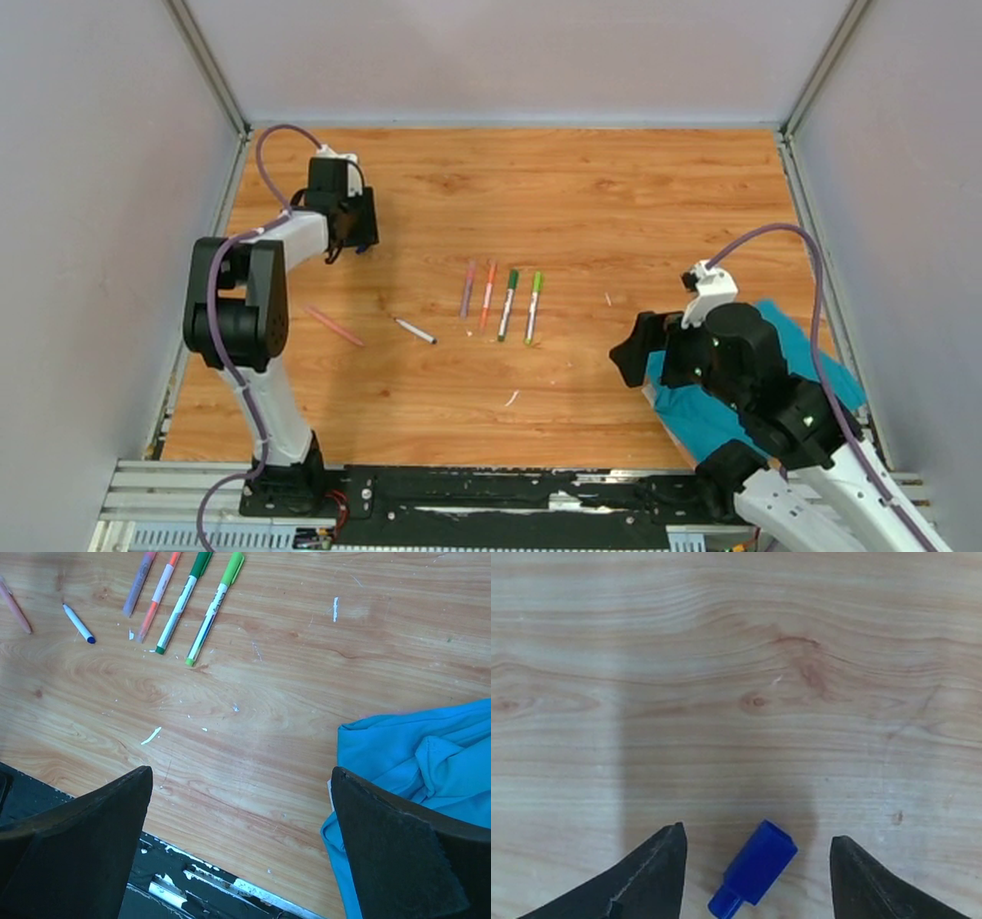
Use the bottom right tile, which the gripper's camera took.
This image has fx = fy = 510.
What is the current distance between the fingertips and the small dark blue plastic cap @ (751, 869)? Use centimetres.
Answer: 1.1
